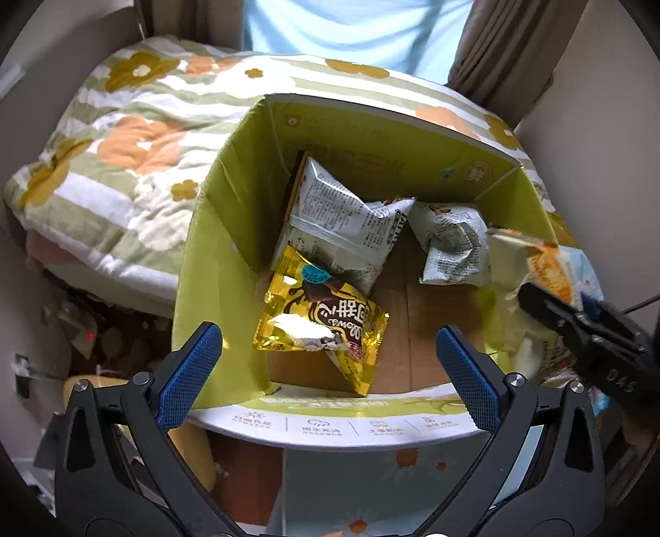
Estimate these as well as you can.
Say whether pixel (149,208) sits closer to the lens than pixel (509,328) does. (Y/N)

N

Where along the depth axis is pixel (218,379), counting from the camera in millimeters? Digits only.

109

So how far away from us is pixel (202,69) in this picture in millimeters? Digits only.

626

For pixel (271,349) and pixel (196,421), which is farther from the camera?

pixel (271,349)

